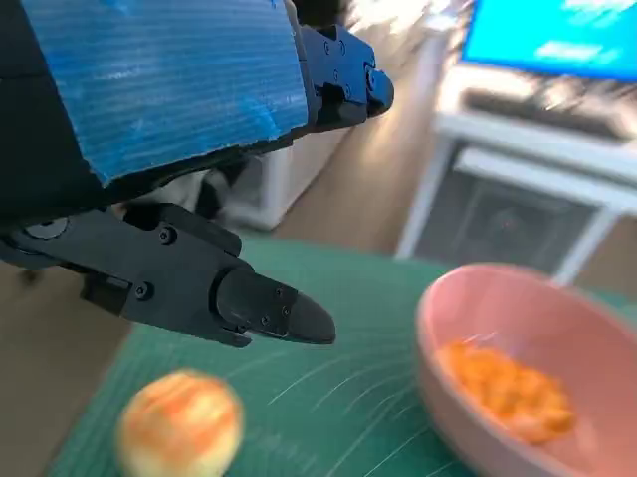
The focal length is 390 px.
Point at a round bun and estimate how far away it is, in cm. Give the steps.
Pixel: (180, 429)
Edge pixels: (118, 423), (242, 423)
Span in the image = 242 - 118 = 124 px
Actual span: about 7.9 cm
Distance = focal length * actual span / span in the image = 390 * 7.9 / 124 = 24.8 cm
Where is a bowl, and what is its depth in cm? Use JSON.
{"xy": [542, 323], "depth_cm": 35.4}
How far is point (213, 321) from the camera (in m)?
0.096
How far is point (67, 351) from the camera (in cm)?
117.3
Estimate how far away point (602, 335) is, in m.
0.327
